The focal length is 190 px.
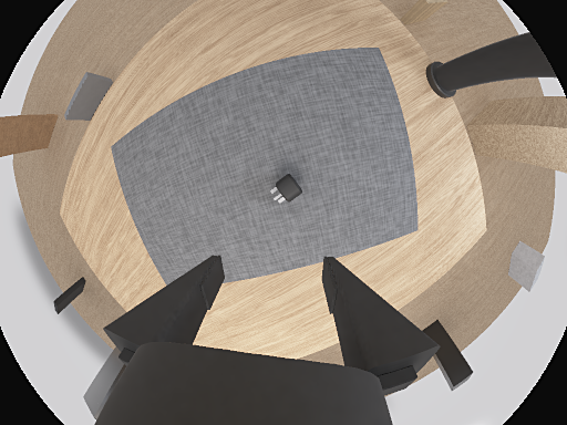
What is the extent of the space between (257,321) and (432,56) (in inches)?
67.30

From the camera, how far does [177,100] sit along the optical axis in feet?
0.959

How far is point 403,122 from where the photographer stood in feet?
0.973

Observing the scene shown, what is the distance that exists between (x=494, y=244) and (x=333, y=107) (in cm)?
228.6

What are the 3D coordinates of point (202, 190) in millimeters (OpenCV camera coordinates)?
(-159, -42, 348)

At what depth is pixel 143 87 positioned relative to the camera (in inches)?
10.99

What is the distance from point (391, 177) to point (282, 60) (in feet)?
1.007

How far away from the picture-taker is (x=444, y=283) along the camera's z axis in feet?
3.847

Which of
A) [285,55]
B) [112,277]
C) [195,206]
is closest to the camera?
[285,55]

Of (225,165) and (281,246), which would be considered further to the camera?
(281,246)

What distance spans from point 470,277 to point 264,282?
83.62 inches

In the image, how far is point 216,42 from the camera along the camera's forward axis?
25.7 cm

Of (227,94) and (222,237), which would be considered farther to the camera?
(222,237)

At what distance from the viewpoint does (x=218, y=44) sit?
0.259m

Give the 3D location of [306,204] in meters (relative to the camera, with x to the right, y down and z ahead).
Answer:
(0.042, -0.015, 0.352)

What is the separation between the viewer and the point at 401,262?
1.283 ft

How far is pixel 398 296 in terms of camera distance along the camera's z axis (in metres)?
0.424

